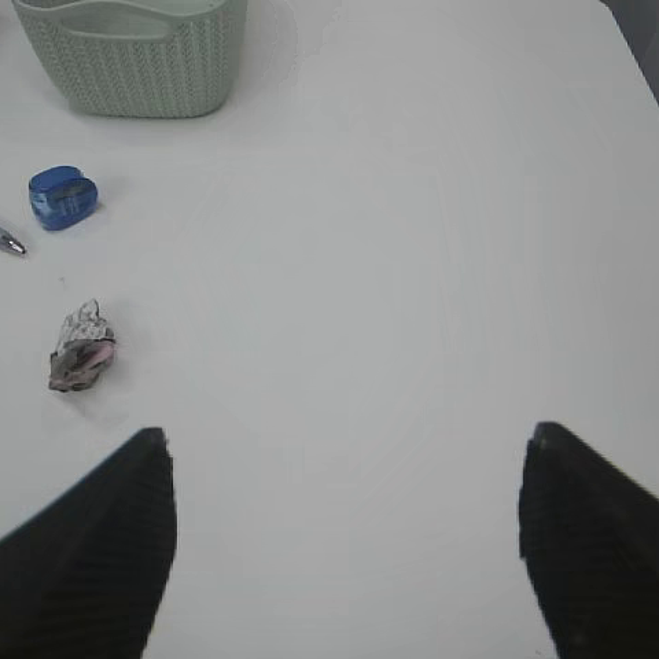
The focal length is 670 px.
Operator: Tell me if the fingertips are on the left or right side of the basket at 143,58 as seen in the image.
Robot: Right.
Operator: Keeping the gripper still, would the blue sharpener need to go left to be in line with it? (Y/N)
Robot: N.
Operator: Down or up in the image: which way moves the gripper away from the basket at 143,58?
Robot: Down.
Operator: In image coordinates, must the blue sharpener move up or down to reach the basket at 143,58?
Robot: Up.
